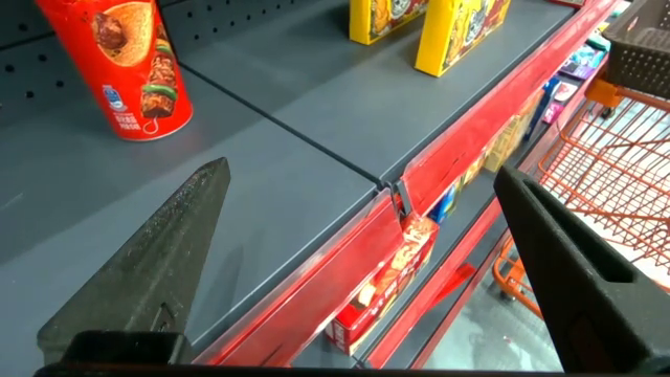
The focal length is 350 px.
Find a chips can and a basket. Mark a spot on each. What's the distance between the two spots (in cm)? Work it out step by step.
Chips can: at (110, 30), depth ≈ 23.1 cm
Basket: at (639, 32), depth ≈ 64.8 cm
Gap across the image ≈ 75.7 cm
Depth gap = 64.8 - 23.1 = 41.7 cm
Distance = √(gap across the image² + depth gap²) = √(75.7² + 41.7²) = 86.4 cm
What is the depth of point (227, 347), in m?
0.174
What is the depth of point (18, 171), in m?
0.265
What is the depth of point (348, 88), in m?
0.332
